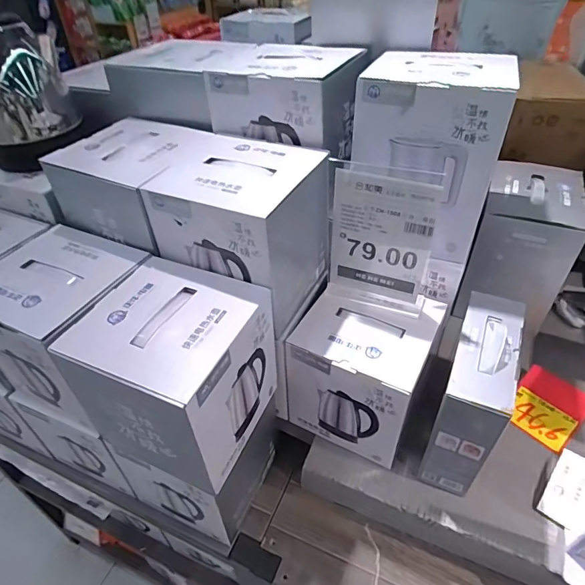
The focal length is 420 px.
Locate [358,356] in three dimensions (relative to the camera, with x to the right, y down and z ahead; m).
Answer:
(0.091, 0.088, 0.579)

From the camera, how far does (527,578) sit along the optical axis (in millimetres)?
630

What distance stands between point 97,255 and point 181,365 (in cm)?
26.4

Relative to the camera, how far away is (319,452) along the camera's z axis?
690mm

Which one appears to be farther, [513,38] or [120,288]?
[513,38]

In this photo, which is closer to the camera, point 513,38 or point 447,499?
point 447,499

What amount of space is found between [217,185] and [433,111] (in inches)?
11.29

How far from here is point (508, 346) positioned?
56.1 centimetres

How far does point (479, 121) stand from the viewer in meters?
0.516

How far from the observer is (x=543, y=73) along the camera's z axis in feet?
2.776

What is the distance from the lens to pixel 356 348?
0.589m

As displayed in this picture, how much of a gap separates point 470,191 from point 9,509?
5.608ft

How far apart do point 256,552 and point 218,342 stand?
1.368 ft

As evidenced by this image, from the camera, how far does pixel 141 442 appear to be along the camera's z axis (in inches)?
20.31

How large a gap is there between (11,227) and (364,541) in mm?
742

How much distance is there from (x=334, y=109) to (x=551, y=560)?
68.1 centimetres

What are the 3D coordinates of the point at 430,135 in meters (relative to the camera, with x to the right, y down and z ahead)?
(0.180, -0.205, 0.549)

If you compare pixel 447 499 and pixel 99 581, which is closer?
pixel 447 499

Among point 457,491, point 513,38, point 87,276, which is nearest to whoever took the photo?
point 87,276

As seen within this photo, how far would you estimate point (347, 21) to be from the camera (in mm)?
670

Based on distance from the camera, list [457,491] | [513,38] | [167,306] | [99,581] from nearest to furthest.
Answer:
[167,306] < [457,491] < [513,38] < [99,581]

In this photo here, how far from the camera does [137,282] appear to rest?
54.3 centimetres

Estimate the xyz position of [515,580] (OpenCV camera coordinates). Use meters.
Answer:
(0.335, 0.433, 0.631)
